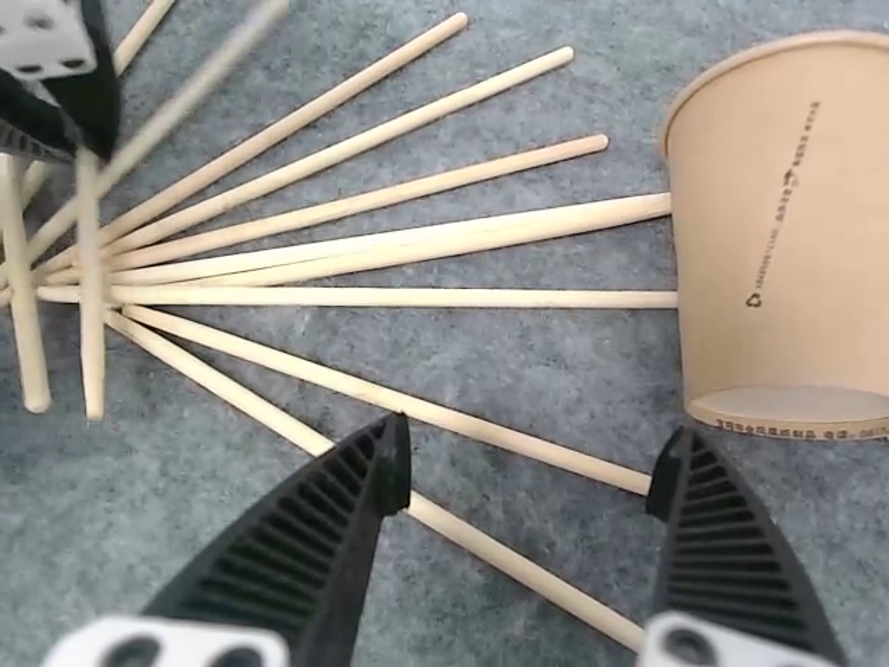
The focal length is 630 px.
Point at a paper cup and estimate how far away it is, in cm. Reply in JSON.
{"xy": [778, 236], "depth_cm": 13.9}
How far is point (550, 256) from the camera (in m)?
0.198
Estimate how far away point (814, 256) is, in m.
0.134
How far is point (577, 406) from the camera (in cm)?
17.6
